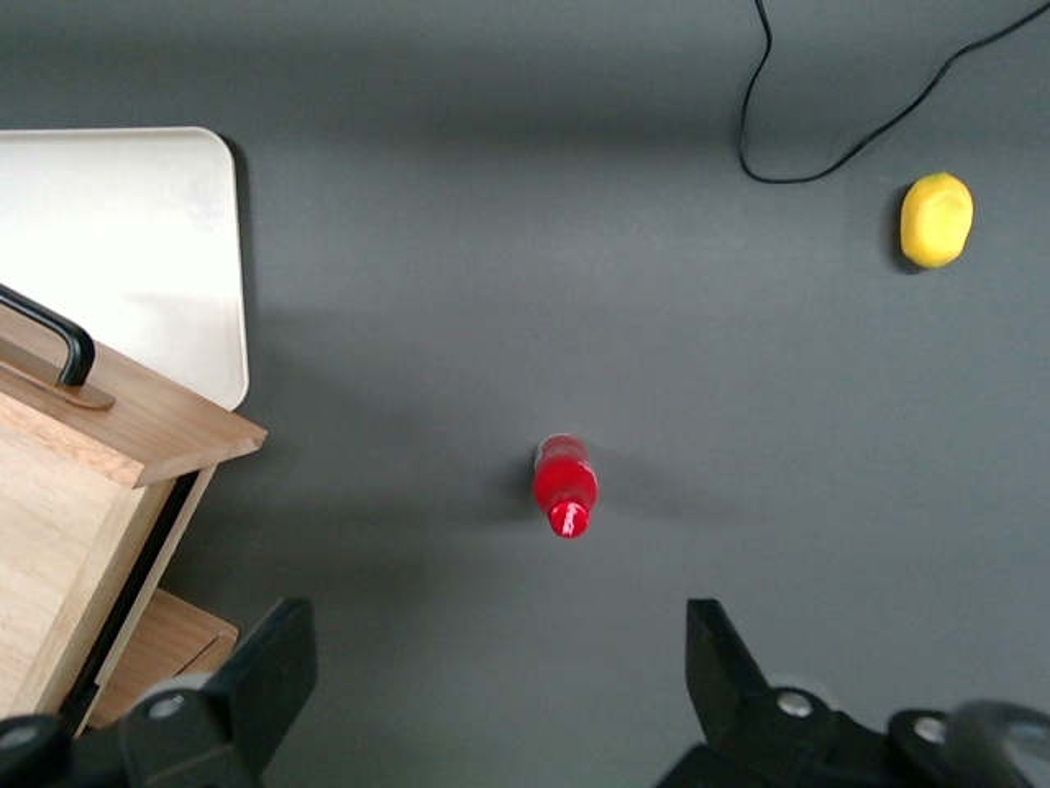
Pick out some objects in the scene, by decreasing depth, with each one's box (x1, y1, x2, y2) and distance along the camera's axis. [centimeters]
1. white tray: [0, 128, 248, 409], 59.6 cm
2. yellow lemon: [901, 172, 973, 268], 55.1 cm
3. red bottle: [533, 435, 599, 538], 47.5 cm
4. wooden box: [0, 309, 266, 719], 41.3 cm

